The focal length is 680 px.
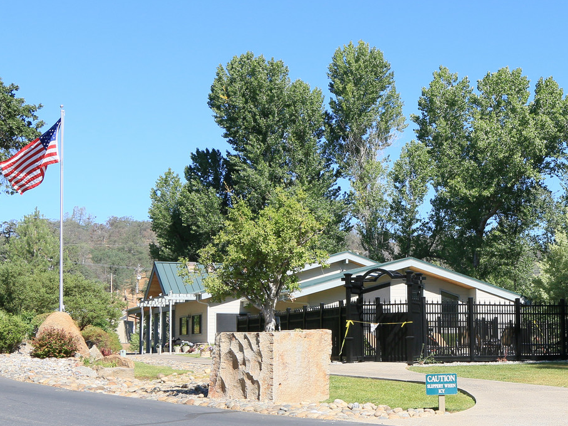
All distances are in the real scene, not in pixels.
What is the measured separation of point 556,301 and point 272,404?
2401 cm

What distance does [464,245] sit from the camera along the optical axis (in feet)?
154

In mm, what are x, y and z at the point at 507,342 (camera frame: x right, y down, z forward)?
(7509, 4343, 22786)

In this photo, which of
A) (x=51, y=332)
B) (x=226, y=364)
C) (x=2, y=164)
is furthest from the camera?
(x=2, y=164)

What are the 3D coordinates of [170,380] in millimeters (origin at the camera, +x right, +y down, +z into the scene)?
(-3077, 4547, 18374)

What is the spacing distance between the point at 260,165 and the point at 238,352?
31.2m

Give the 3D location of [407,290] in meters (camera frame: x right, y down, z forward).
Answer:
(3.87, 2.41, 21.16)

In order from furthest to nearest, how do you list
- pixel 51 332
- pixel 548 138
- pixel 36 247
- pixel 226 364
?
pixel 36 247, pixel 548 138, pixel 51 332, pixel 226 364

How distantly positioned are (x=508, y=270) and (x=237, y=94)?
2169 centimetres

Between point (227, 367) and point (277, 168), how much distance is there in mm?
31520

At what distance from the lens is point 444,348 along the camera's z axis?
21.4m

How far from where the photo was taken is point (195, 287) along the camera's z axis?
35.6 m

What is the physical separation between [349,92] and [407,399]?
36.6 meters

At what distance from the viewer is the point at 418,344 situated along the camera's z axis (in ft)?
69.1

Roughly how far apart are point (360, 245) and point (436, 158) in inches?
333

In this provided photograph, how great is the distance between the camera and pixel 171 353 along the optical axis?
33049mm

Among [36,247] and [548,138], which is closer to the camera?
[548,138]

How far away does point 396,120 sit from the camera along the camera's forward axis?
158ft

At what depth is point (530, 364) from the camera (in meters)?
21.3

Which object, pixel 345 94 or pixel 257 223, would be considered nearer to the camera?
pixel 257 223

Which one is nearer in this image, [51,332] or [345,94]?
[51,332]

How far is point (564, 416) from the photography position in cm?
1058

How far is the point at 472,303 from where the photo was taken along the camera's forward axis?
21848 mm
